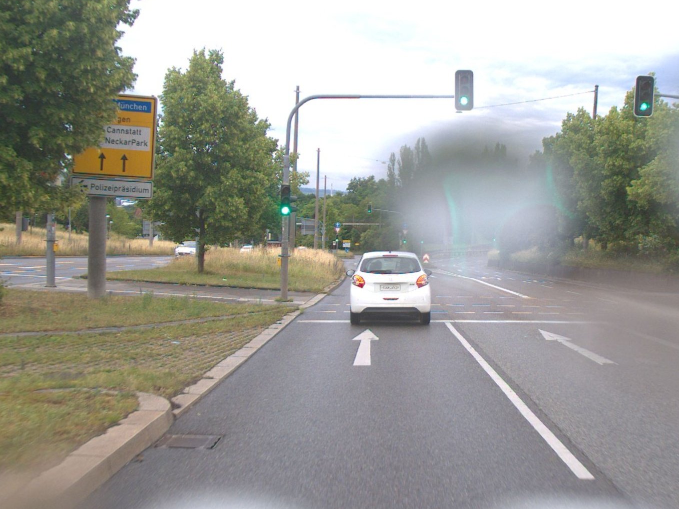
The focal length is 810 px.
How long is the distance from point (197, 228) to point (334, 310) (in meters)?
14.5

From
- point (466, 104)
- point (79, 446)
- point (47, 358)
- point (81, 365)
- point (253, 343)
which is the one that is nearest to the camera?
point (79, 446)

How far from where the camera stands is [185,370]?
9.67m

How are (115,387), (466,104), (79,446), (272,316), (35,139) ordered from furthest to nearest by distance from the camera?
(466,104)
(272,316)
(35,139)
(115,387)
(79,446)

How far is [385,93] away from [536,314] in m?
7.45

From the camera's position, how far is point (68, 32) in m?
13.3

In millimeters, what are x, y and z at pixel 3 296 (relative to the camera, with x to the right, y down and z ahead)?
(-6119, 723, 15197)

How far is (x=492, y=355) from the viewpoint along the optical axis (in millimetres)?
11433

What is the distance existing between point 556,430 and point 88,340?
7889mm

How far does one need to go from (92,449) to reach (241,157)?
26873mm

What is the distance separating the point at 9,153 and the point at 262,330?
509 centimetres

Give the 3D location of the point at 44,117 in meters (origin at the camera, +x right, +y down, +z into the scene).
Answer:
(-5.08, -2.25, 14.31)

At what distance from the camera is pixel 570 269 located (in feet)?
169

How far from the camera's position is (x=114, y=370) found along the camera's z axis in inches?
371

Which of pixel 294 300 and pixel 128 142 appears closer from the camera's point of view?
pixel 128 142

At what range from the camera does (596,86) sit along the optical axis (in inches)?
2164

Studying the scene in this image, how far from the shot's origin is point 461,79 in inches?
858

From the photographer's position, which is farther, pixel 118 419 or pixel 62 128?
pixel 62 128

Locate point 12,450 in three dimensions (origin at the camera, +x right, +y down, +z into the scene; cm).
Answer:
(-221, 126, 565)

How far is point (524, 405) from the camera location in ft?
25.8

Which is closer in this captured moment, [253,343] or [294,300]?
[253,343]

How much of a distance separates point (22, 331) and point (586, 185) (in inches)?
1308

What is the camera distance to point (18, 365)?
960 cm
